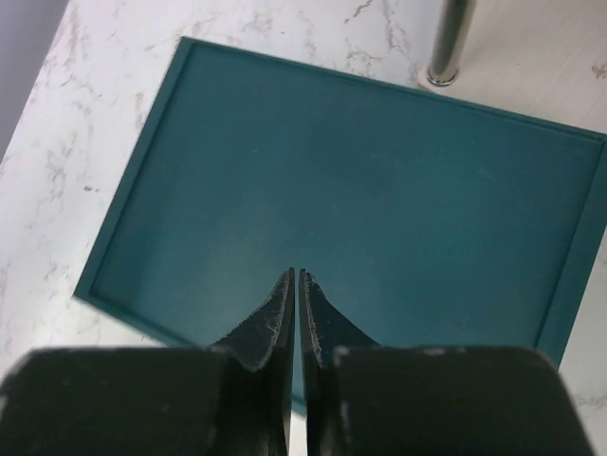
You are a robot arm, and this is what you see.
The distance from the camera to the spot at pixel <222, 240> comes out to 27.2 centimeters.
Going straight from the spot at pixel <335, 222> to the spot at pixel <237, 24> covers 37.6 centimeters.
The estimated distance from the spot at pixel <605, 248> to the spot at pixel <68, 124> is 67.6 centimeters.
Relative to the camera, the spot at pixel <335, 222> sits at a depth of 25.5 centimeters.
